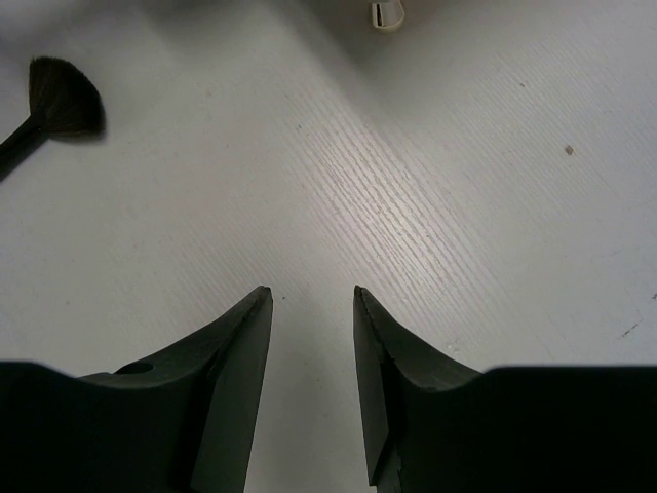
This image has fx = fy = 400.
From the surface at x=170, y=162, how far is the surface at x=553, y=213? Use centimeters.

roughly 27.1 centimeters

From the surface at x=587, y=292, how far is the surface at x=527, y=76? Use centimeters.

roughly 15.5 centimeters

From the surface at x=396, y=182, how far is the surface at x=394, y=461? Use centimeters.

roughly 23.3 centimeters

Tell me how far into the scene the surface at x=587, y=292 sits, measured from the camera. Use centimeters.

roughly 26.9 centimeters

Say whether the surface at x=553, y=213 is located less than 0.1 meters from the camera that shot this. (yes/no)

no

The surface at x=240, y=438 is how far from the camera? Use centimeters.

roughly 10.1 centimeters

